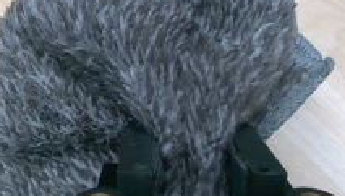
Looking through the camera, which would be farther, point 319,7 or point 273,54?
point 319,7

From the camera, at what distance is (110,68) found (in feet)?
0.311

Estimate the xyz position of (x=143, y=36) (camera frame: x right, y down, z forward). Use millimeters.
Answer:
(-8, -17, 96)

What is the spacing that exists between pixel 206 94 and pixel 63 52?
0.043m

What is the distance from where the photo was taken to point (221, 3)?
102 millimetres

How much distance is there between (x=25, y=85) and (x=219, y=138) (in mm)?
63

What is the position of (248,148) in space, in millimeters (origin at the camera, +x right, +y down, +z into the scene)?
(18, 12, 86)

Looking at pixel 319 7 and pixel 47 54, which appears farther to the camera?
pixel 319 7

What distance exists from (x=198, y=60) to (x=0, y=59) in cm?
6.7

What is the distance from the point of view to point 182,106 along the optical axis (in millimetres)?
92

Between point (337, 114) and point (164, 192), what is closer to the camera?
point (164, 192)

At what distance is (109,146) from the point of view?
4.10 inches

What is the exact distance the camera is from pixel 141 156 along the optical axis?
0.265ft

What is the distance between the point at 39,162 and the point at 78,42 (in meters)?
0.040

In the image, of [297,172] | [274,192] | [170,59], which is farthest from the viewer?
[297,172]

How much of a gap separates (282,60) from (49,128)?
0.071 metres

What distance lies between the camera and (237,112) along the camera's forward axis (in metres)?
0.094

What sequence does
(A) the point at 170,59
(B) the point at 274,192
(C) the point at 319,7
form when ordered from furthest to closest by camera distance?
(C) the point at 319,7 → (A) the point at 170,59 → (B) the point at 274,192

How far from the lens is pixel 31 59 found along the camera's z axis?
0.110m

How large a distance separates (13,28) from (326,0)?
0.171m

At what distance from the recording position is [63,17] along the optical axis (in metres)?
0.100

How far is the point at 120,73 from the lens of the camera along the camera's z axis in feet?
0.308

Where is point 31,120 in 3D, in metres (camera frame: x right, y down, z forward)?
(-0.044, 0.007, 0.106)
